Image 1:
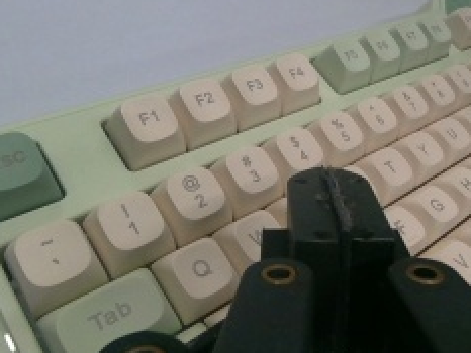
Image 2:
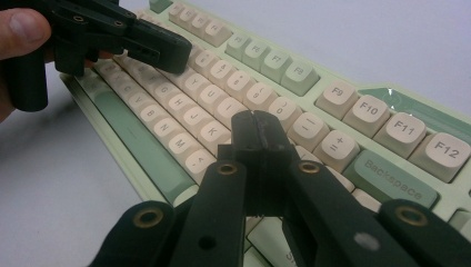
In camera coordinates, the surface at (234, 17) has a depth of 10.5 inches.
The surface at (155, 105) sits 6.9 inches from the camera.
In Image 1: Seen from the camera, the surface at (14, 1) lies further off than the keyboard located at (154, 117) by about 3.1 inches.
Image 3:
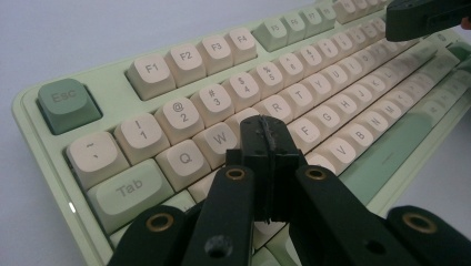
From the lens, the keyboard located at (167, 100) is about 4.6 inches away.
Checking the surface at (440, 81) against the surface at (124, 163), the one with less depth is the surface at (124, 163).
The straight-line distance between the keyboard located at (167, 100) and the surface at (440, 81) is 8.4 inches.
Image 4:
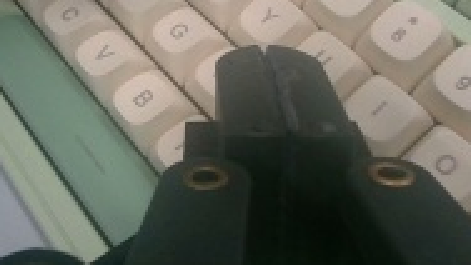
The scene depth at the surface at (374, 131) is 4.8 inches.
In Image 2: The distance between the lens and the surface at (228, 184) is 2.6 inches.
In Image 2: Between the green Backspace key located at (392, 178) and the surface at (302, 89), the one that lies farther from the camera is the surface at (302, 89).
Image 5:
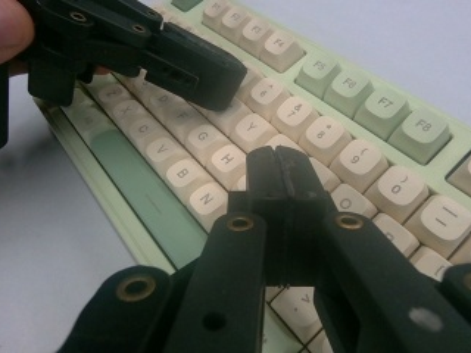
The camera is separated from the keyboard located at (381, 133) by 5.4 inches.
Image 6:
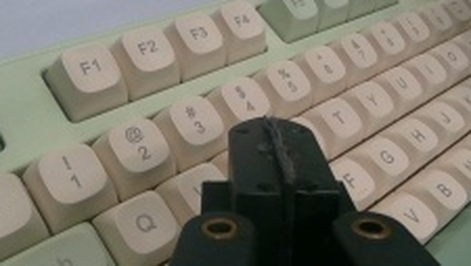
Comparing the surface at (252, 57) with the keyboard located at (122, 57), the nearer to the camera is the keyboard located at (122, 57).
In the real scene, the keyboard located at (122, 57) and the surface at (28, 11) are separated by 3.1 inches, point to point.
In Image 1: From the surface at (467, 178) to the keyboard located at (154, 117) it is 4.3 inches.
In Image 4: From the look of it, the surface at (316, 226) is 3.2 inches from the camera.
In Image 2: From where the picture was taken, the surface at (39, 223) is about 6.8 inches away.
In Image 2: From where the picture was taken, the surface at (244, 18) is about 10.3 inches away.
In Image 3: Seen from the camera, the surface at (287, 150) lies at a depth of 3.1 inches.
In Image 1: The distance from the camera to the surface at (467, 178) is 5.9 inches.
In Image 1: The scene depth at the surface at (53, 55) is 7.6 inches.
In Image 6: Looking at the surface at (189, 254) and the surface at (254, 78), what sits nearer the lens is the surface at (189, 254).
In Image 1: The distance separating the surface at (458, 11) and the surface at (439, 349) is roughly 8.0 inches.
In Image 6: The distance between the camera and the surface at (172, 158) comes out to 4.8 inches.
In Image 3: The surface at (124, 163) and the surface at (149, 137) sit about 0.5 inches from each other.
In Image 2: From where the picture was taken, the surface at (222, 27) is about 7.6 inches away.
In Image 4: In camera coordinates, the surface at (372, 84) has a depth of 5.0 inches.
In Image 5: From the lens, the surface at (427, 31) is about 8.2 inches away.
